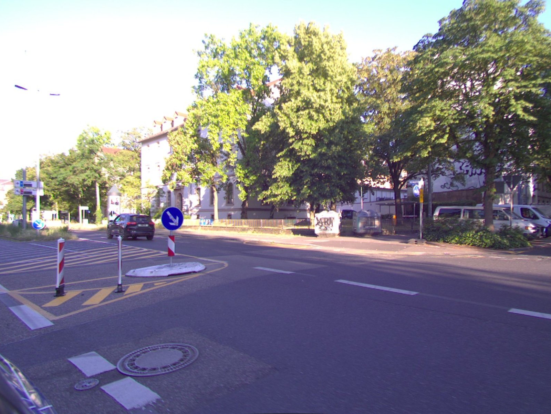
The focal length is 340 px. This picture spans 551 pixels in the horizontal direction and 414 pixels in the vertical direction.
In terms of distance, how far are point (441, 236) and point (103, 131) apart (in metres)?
81.3

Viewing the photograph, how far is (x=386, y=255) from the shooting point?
1483 cm

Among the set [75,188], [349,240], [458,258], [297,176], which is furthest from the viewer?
[75,188]

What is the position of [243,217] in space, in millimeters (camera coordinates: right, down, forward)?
(-3654, 1111, 39437)

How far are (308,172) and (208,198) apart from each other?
76.4 ft

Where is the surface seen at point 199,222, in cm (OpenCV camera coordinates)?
(-992, 192, 4559)

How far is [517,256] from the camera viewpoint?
1331 cm

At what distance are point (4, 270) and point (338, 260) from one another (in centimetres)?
1086

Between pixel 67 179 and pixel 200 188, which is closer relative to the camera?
pixel 200 188

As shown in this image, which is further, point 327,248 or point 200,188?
point 200,188

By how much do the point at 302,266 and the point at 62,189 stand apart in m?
52.8

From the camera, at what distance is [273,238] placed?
25609 mm

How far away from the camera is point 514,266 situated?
10.2 m

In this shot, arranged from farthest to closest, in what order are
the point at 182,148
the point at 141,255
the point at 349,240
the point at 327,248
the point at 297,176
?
the point at 182,148
the point at 297,176
the point at 349,240
the point at 327,248
the point at 141,255

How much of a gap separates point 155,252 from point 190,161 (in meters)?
21.8

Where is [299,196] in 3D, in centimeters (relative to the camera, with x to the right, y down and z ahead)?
(179, -79, 2535)

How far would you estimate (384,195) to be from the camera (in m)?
75.7

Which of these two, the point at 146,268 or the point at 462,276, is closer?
the point at 462,276

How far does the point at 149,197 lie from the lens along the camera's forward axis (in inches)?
1882

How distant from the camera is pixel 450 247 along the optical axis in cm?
1604

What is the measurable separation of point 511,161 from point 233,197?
104 feet

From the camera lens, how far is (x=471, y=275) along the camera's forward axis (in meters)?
8.60

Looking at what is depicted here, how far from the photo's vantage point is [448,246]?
16336 millimetres
